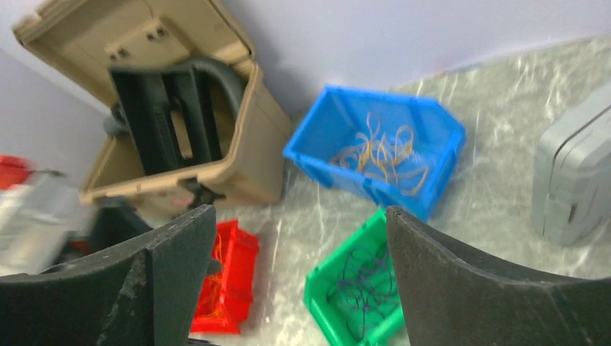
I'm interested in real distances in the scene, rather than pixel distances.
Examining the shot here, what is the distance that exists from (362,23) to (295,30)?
12.3 centimetres

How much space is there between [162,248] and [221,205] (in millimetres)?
587

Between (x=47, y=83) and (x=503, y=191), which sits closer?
(x=503, y=191)

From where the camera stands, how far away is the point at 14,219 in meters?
0.169

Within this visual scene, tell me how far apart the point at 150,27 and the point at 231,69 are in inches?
6.73

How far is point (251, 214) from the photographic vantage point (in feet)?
2.119

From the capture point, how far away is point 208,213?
138 mm

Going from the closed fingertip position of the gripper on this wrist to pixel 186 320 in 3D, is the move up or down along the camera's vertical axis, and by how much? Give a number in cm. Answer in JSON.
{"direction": "down", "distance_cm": 3.6}

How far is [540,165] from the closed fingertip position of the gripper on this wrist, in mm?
256

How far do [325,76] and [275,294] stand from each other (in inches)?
17.17

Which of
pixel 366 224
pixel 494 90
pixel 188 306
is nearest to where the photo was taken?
pixel 188 306

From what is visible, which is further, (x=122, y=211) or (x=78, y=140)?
(x=78, y=140)

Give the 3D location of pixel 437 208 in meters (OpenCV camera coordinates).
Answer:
(0.192, 0.056, 0.472)

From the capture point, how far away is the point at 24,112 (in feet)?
2.346

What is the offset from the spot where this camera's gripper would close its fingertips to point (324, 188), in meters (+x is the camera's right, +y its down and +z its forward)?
(0.031, 0.013, 0.443)

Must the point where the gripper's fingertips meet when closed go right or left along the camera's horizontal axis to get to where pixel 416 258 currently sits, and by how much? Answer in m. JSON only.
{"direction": "right", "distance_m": 0.041}

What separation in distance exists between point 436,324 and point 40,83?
3.262 feet

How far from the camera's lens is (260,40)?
60.3cm

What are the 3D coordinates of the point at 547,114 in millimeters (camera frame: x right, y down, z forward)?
(355, -86, 464)

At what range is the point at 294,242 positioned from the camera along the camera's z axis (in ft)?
1.847

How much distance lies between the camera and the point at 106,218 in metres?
0.256

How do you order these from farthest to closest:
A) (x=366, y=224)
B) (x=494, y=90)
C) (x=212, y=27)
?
(x=212, y=27), (x=494, y=90), (x=366, y=224)

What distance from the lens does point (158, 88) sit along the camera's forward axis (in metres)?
0.607

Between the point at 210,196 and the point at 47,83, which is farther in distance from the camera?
the point at 47,83

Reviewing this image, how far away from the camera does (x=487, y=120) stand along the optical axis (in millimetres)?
505

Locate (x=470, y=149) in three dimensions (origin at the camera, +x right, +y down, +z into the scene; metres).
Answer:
(0.253, -0.035, 0.494)

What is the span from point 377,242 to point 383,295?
73mm
